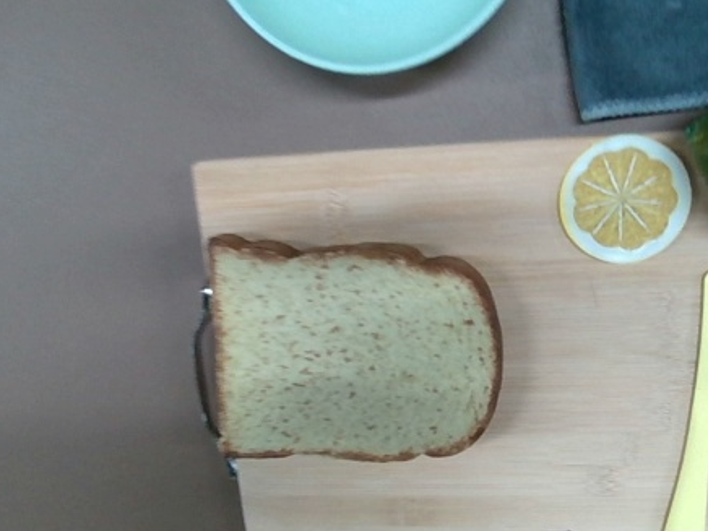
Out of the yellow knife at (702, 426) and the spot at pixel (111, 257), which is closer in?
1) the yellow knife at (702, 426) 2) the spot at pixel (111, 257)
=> 1
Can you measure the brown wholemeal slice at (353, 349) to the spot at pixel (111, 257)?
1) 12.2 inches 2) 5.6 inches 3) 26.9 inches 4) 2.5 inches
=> 2
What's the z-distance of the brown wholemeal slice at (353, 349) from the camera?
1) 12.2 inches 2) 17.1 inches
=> 1
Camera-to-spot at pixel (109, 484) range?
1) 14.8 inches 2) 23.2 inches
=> 1
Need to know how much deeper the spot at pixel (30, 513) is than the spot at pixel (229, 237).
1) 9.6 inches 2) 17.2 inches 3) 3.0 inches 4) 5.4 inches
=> 3
